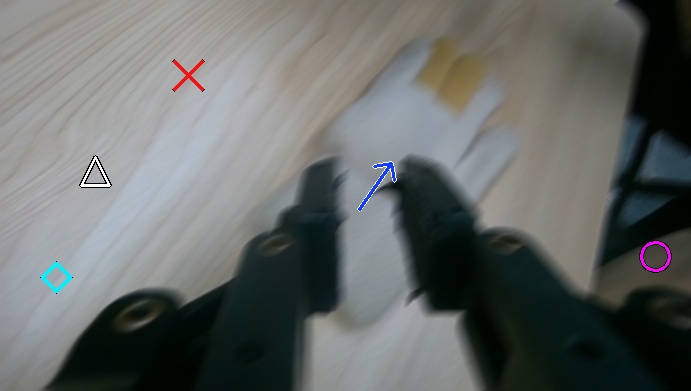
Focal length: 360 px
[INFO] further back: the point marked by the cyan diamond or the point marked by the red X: The point marked by the red X.
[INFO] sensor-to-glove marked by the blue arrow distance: 18cm.
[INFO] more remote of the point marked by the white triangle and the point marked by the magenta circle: The point marked by the magenta circle.
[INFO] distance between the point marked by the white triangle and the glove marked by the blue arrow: 14cm.
